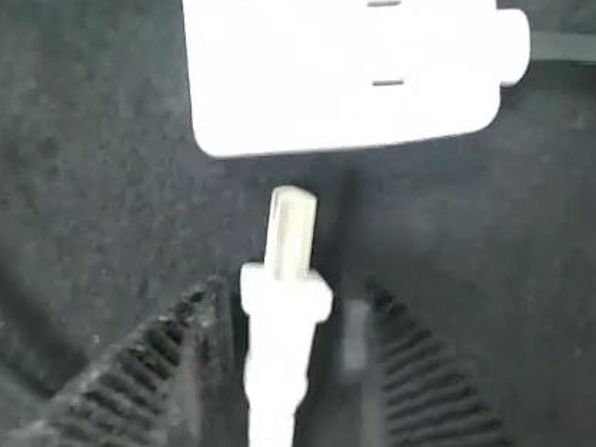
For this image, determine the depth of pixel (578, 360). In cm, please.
Pixel (578, 360) sits about 13.3 centimeters away.
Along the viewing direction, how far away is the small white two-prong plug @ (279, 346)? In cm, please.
Its depth is about 11.2 centimeters.
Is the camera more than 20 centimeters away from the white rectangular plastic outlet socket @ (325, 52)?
No.
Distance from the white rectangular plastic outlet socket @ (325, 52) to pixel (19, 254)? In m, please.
They're about 0.068 meters apart.
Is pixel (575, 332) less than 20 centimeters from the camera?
Yes.
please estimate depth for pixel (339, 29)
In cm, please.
Roughly 10.3 centimeters.
